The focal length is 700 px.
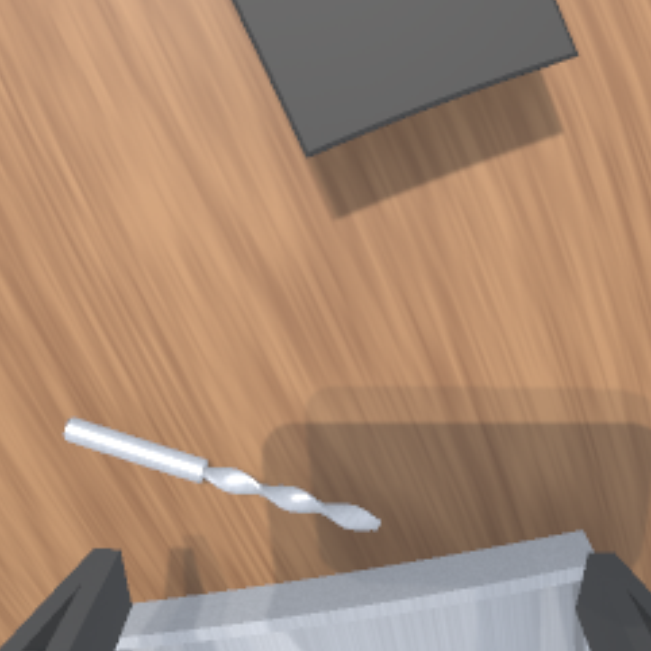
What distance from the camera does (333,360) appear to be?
134 millimetres

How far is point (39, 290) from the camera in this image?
133mm

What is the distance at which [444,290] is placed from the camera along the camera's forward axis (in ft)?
0.424

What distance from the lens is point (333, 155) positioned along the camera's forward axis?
0.124 m

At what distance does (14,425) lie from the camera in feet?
0.462

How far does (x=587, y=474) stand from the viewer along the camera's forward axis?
13.7 cm

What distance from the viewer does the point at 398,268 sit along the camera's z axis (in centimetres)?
12.9

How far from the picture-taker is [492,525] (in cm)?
14.2
